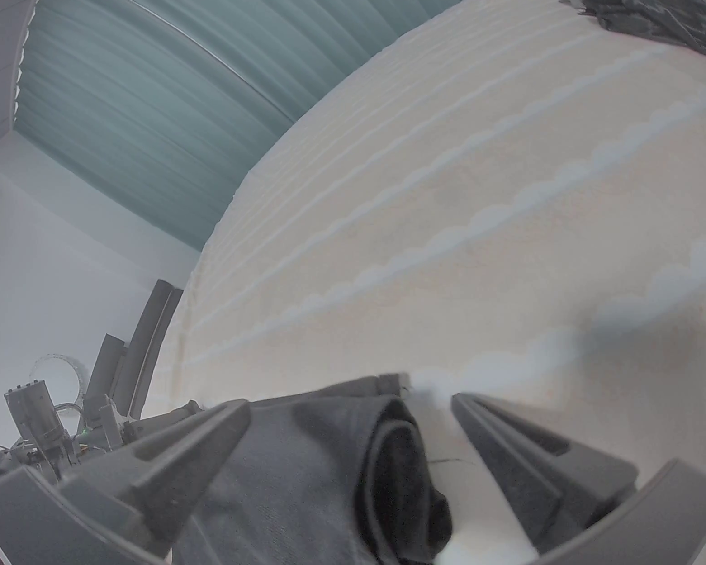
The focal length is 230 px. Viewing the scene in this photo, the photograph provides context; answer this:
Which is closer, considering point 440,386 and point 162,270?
point 440,386

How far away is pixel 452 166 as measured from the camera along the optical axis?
0.514 ft

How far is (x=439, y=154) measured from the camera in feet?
0.56

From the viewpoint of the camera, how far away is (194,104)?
3.473 feet

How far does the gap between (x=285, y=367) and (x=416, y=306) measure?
0.12 metres

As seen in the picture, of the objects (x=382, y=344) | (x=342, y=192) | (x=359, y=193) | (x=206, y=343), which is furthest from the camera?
(x=206, y=343)

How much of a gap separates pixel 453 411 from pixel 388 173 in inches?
7.78

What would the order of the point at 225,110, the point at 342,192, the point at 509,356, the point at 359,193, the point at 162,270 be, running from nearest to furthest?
the point at 509,356 < the point at 359,193 < the point at 342,192 < the point at 225,110 < the point at 162,270

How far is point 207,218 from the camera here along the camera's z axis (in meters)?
1.81

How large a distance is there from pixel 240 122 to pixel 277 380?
5.393 ft

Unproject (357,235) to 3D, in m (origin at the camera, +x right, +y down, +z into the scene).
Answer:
(0.004, -0.039, 0.194)

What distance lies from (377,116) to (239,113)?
4.549ft

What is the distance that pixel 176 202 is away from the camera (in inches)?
64.07

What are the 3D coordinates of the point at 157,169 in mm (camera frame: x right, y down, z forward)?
(-1510, -881, 1362)

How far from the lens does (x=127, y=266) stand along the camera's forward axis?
1.54 m

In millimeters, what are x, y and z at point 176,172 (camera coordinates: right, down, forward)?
(-1344, -849, 1412)

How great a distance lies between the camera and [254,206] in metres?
0.54

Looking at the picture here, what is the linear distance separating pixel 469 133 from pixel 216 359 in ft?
1.22

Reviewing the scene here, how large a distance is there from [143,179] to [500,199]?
7.668 ft

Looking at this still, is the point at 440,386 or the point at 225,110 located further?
the point at 225,110

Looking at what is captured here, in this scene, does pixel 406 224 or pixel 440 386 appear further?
pixel 406 224

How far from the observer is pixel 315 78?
1056 mm

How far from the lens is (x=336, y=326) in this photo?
6.30 inches
